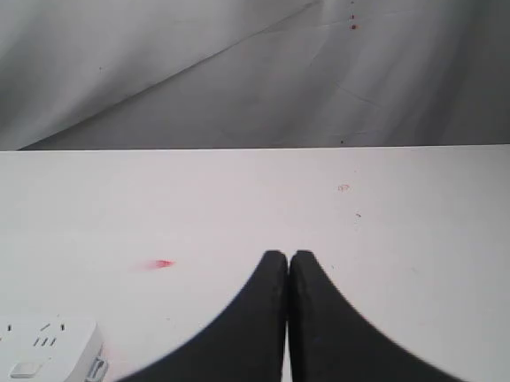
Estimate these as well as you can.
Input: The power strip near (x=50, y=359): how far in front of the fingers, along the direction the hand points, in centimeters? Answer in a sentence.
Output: The axial distance from the jaws to the power strip near (x=50, y=359) is 14.7 centimeters.
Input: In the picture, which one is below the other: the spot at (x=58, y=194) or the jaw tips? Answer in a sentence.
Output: In the picture, the jaw tips are below the spot at (x=58, y=194).
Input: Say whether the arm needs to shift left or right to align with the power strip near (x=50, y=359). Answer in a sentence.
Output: Compared with the jaws, the power strip near (x=50, y=359) is off to the left.
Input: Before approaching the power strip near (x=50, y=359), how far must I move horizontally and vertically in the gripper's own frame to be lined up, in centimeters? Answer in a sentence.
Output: In the gripper's own frame, pointing the fingers straight at the power strip near (x=50, y=359) calls for a shift of 16.3 centimeters left and 15.1 centimeters down.
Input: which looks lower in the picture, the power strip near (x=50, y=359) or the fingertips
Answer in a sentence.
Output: The power strip near (x=50, y=359) is lower in the picture.
